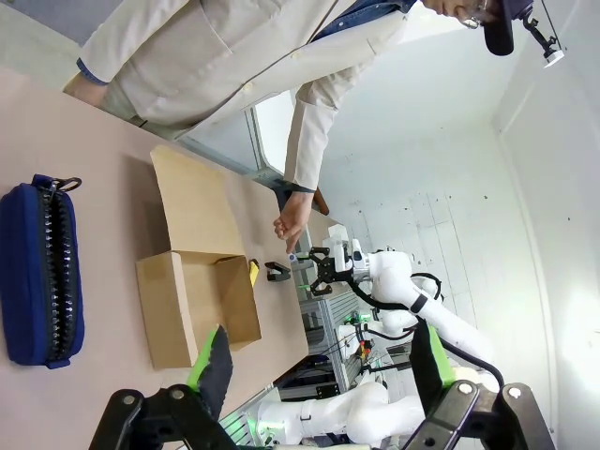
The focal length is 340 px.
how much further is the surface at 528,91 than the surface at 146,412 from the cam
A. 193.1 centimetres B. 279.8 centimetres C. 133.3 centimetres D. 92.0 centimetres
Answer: A
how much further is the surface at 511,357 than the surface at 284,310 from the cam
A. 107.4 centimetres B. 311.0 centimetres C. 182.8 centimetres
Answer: C
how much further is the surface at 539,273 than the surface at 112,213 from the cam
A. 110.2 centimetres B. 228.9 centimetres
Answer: B
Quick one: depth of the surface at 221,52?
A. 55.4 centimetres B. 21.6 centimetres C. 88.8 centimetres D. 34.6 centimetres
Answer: A
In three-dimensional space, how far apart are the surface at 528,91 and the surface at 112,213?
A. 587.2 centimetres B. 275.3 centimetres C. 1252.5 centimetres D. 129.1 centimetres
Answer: B
